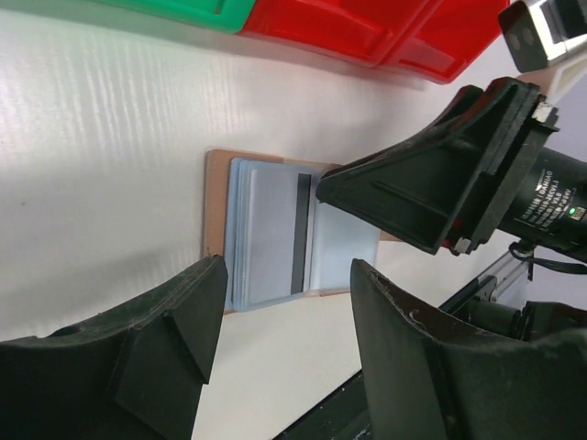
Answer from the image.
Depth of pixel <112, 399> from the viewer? About 6.2 centimeters
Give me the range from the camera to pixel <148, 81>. About 18.5 centimeters
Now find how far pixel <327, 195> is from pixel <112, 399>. About 18.5 centimeters
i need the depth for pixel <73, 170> About 16.7 centimeters
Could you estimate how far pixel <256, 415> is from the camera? About 26.5 centimeters
